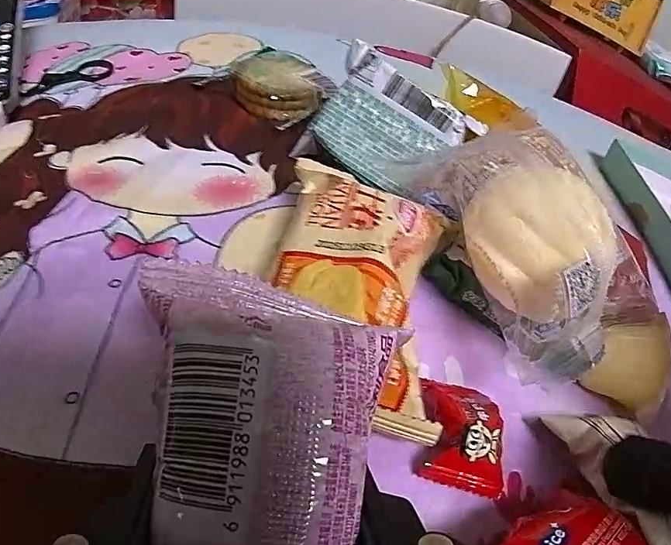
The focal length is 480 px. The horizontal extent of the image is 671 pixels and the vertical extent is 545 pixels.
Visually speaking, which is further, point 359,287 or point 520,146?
point 520,146

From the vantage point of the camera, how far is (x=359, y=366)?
9.0 cm

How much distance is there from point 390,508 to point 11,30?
0.322m

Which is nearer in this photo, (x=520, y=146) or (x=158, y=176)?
(x=520, y=146)

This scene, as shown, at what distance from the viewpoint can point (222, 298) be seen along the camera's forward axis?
0.319ft

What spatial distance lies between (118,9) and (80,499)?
21.79 inches

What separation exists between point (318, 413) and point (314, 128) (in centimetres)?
16.2

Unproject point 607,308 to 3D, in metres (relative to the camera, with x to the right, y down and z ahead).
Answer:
(0.105, 0.010, 0.161)

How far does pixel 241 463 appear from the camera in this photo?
0.252 feet

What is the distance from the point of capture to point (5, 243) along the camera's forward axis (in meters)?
0.150

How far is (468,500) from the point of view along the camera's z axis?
0.134 meters

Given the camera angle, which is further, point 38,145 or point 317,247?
point 38,145

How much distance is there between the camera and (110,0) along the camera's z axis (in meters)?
0.450

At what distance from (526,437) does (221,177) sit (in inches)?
6.30

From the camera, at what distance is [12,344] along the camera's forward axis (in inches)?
5.02

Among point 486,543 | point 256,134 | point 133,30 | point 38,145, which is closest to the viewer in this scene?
point 486,543

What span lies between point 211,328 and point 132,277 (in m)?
0.080

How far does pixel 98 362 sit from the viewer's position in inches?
5.20

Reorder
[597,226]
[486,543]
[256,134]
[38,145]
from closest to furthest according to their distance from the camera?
[486,543] < [597,226] < [38,145] < [256,134]

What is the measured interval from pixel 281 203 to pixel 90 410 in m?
0.113

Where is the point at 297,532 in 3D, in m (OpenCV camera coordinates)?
(-0.005, 0.045, 0.074)

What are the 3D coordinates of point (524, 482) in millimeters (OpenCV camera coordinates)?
(68, 68, 143)

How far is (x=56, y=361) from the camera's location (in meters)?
0.129
